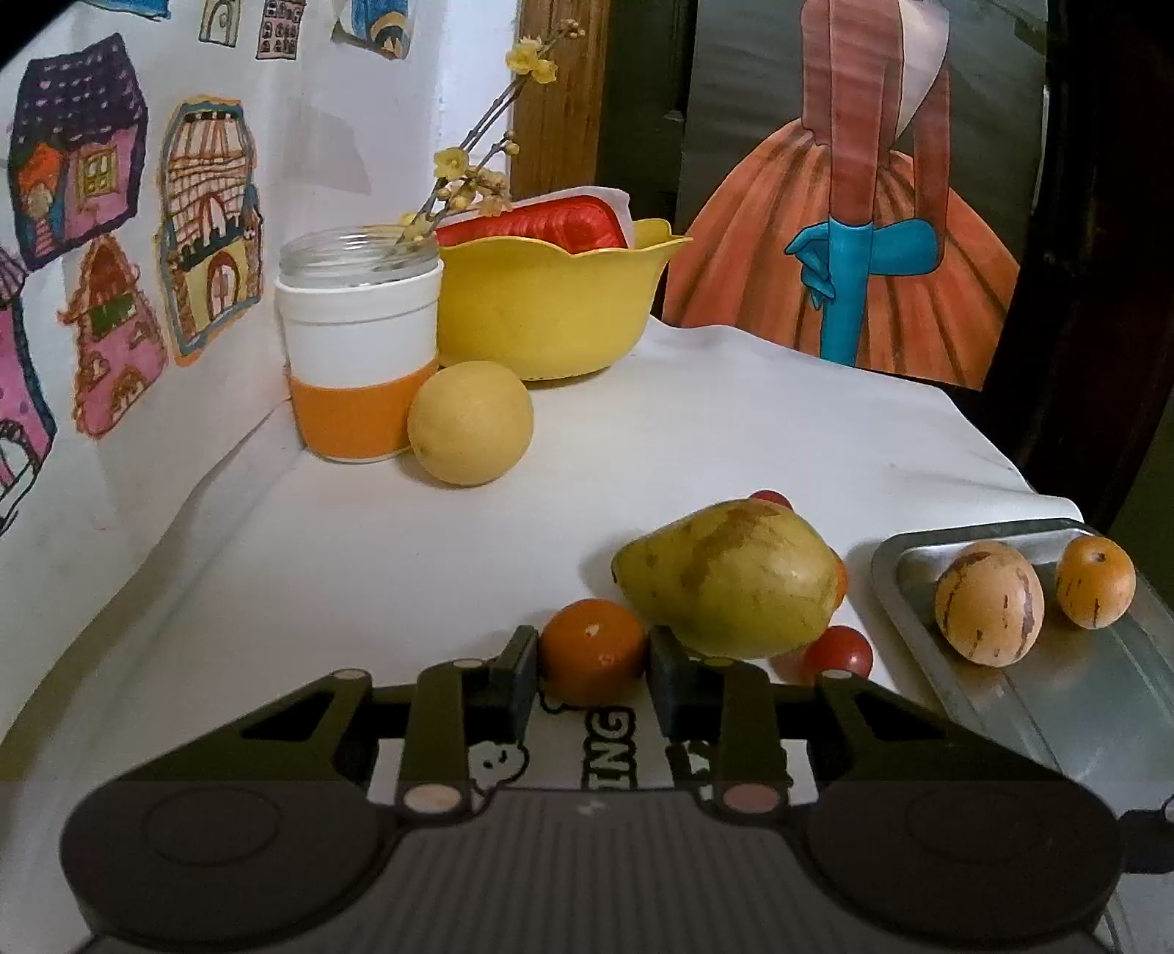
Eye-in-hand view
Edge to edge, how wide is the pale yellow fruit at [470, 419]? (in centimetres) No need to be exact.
6 cm

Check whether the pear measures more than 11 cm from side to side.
no

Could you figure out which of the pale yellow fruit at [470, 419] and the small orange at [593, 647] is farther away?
the pale yellow fruit

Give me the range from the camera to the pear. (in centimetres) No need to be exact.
15 cm

